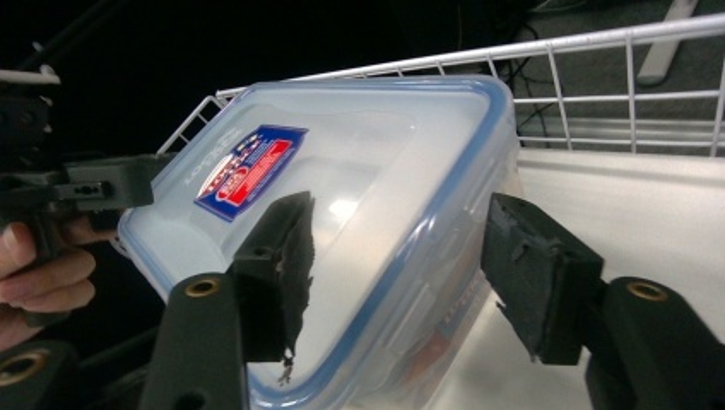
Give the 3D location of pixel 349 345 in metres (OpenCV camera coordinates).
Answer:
(-0.004, 0.044, 0.114)

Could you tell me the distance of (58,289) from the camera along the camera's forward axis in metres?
0.258

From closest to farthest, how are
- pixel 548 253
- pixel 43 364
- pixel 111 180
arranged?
pixel 43 364 < pixel 548 253 < pixel 111 180

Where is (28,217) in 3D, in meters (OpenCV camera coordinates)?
(-0.208, 0.008, 0.230)

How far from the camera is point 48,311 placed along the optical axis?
0.257 meters

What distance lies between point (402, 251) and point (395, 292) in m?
0.014

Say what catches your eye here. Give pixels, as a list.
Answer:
- basket [599, 84]
- container [359, 180]

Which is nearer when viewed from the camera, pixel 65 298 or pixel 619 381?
pixel 619 381

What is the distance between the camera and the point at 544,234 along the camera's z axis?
84mm

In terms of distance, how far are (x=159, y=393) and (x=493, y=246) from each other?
0.093 m

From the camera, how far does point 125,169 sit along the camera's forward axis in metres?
0.199

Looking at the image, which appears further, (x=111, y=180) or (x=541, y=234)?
(x=111, y=180)

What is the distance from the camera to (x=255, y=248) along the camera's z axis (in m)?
0.080

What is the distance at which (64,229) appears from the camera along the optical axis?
25.3 centimetres

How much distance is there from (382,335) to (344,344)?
0.015 m

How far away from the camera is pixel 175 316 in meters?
0.065

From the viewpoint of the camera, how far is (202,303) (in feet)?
0.223
